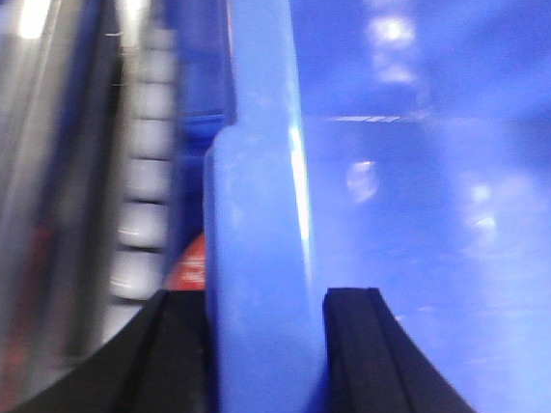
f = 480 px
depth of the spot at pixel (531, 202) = 328 millimetres
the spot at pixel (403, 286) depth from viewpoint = 289 millimetres
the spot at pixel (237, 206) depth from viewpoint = 97 millimetres
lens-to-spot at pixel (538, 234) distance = 321 millimetres
